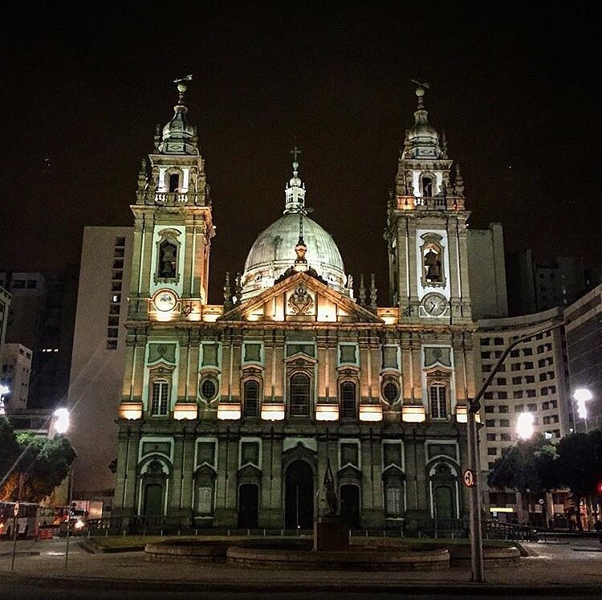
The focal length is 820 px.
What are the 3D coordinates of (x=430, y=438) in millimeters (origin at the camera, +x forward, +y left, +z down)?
(46312, -7336, 7858)

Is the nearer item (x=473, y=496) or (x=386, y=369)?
(x=473, y=496)

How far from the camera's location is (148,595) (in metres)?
16.1

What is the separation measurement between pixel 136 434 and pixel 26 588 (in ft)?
92.9

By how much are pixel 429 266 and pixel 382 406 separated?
31.6 ft

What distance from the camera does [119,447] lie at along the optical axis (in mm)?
45562

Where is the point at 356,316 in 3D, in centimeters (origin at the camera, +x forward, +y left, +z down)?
(4828, -329, 99)

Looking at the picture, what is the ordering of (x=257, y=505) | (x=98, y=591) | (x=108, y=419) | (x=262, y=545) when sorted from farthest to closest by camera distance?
(x=108, y=419) → (x=257, y=505) → (x=262, y=545) → (x=98, y=591)

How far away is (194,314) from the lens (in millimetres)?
48469

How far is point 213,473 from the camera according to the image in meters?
45.4

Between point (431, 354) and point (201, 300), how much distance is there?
550 inches

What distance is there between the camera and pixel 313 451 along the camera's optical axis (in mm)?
45812

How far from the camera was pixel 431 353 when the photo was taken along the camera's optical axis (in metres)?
48.2

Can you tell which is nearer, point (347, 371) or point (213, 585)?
point (213, 585)

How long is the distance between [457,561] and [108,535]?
23044 millimetres

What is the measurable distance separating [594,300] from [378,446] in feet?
134

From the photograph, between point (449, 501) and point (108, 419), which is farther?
point (108, 419)

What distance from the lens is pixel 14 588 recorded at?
1756cm

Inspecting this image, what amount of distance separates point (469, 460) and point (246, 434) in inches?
1040

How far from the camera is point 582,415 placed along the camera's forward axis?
127 ft

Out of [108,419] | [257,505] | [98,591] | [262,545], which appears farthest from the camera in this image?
[108,419]

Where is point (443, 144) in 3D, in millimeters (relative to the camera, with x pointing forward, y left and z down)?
(54344, -9460, -10287)

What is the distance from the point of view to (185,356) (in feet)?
155
